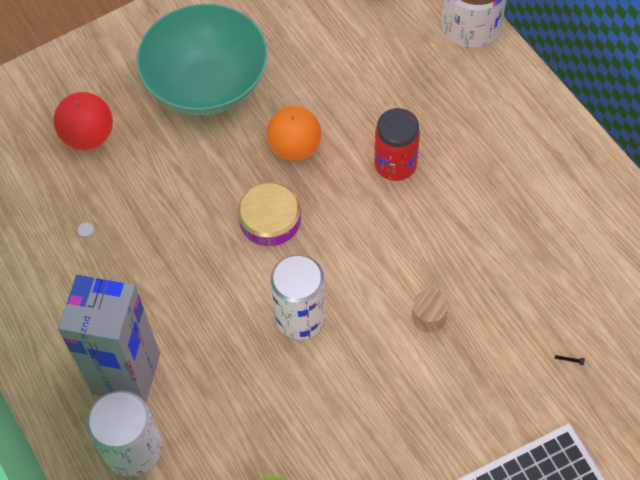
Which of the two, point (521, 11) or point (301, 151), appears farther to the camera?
point (521, 11)

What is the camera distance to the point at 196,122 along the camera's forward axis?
1.71 m

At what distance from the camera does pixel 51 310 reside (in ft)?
5.17

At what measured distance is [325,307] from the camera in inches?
60.42

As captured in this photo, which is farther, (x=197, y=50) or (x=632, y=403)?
(x=197, y=50)

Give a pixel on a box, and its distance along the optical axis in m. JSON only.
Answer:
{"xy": [109, 336], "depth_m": 1.332}

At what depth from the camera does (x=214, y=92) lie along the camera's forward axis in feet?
5.68

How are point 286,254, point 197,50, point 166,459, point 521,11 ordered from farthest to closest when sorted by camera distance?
point 521,11 > point 197,50 > point 286,254 > point 166,459

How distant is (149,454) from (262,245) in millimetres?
333

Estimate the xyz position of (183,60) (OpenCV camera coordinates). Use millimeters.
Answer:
(-202, -265, 1755)

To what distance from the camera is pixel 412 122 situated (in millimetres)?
1582

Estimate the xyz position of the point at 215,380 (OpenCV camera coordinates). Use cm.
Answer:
(-13.4, 18.0, 152.3)

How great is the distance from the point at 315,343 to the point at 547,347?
30.0 centimetres

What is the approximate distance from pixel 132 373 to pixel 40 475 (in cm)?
15.7

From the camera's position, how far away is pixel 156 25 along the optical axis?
171.5cm

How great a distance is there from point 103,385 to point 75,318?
0.17 metres

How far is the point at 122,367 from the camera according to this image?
55.38 inches

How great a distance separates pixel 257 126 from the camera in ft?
5.60
